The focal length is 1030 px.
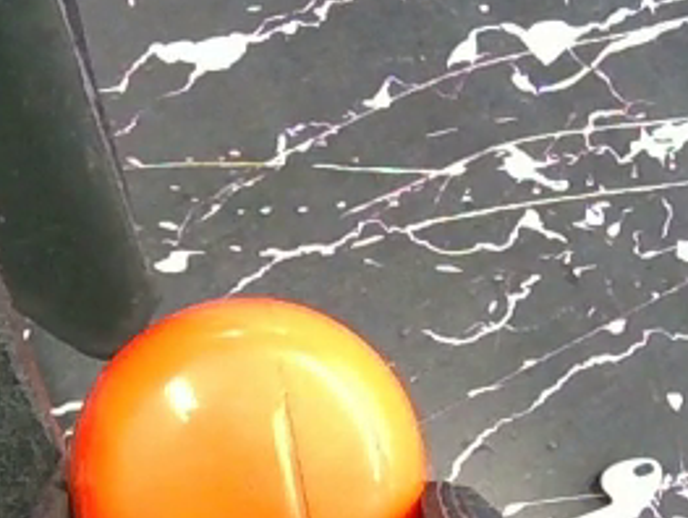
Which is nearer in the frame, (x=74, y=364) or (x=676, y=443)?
(x=74, y=364)

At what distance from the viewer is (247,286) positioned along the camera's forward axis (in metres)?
0.282

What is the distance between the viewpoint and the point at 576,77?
336 mm

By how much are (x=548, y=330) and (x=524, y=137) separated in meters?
0.063

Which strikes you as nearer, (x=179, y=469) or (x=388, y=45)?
(x=179, y=469)

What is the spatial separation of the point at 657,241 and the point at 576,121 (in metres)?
0.045

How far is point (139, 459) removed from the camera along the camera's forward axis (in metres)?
0.129

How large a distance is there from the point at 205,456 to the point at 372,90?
20.4 cm

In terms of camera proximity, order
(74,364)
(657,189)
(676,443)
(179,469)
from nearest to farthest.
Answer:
1. (179,469)
2. (74,364)
3. (676,443)
4. (657,189)

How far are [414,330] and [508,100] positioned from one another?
3.33 inches

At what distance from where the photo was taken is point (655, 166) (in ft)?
1.075

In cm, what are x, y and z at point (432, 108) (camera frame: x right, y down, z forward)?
(2.7, -4.4, 31.9)

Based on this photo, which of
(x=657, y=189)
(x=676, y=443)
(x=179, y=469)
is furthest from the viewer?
(x=657, y=189)

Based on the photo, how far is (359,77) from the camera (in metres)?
0.319

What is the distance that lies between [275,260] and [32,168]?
13.7 centimetres

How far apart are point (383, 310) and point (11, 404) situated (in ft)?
0.603

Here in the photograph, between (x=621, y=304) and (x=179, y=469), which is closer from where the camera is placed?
(x=179, y=469)

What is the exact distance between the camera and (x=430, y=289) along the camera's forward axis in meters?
0.294

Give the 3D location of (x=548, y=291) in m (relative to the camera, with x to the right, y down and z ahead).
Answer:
(0.059, 0.010, 0.301)

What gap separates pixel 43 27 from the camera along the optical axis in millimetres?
146

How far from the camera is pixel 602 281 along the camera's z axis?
306 millimetres

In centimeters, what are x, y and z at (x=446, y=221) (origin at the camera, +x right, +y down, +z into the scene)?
(2.9, -1.0, 30.4)

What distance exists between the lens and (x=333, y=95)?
314mm
